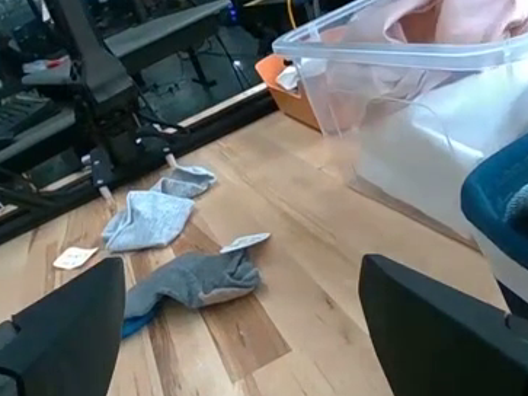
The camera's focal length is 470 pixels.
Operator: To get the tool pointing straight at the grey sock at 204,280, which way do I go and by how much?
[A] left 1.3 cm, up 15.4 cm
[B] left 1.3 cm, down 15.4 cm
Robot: B
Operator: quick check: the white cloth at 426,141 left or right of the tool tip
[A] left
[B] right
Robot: B
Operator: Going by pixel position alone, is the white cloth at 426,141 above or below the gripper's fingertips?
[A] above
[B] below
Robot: A
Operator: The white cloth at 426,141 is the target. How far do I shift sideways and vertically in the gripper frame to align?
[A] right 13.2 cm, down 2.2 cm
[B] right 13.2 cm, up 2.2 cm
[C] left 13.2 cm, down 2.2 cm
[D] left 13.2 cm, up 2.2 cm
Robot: A
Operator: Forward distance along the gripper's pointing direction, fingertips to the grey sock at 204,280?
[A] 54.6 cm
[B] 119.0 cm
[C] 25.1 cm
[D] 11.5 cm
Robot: C
